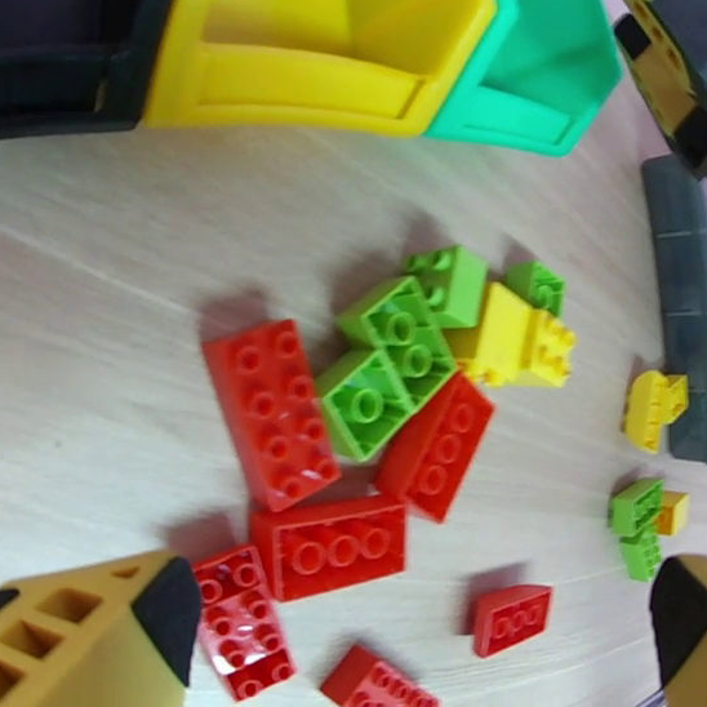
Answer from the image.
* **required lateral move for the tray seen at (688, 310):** Right
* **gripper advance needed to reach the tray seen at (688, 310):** 13.7 inches
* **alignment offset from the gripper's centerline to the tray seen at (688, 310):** Right 9.5 inches, down 4.4 inches
